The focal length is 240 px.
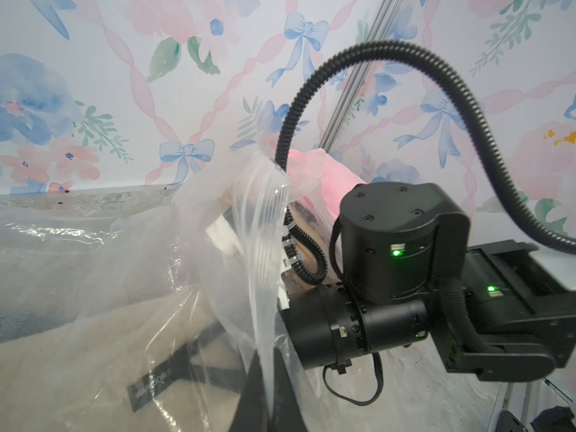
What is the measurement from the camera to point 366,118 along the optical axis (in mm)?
816

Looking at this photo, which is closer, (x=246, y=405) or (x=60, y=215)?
(x=246, y=405)

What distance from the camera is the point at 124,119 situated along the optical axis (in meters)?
0.468

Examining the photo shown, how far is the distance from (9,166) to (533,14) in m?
1.037

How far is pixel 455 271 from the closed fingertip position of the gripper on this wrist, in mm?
134

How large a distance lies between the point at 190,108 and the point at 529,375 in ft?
2.053

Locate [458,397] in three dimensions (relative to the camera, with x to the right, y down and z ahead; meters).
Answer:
(0.302, 0.304, 0.454)

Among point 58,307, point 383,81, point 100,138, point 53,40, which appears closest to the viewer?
point 58,307

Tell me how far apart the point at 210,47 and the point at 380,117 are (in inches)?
20.93

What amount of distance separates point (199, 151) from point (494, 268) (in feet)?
1.999

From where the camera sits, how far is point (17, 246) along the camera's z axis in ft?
1.087

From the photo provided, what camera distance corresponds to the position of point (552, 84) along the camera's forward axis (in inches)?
20.94

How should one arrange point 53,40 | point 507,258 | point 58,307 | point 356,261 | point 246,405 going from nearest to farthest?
point 246,405 → point 356,261 → point 507,258 → point 58,307 → point 53,40

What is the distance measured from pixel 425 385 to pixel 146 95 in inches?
28.98

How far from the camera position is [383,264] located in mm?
153

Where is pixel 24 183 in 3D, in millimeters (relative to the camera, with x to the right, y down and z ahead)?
(-495, -59, 412)

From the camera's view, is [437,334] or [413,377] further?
[413,377]

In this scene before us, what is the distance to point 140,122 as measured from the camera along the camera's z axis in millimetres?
490

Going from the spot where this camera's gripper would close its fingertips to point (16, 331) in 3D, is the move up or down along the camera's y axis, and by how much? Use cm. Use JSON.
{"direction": "down", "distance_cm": 7.8}

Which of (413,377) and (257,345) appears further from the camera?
(413,377)

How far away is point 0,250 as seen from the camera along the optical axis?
12.55 inches

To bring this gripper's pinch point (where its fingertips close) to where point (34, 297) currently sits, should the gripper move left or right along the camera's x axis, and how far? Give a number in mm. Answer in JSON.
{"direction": "left", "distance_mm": 333}

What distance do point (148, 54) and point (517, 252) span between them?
58.3 centimetres

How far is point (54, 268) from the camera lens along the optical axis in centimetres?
33.2

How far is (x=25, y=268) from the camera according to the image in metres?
0.315

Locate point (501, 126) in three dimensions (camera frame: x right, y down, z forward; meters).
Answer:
(0.479, -0.190, 0.591)

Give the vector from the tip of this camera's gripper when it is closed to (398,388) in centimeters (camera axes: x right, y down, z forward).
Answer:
(19.2, 22.0, 32.5)
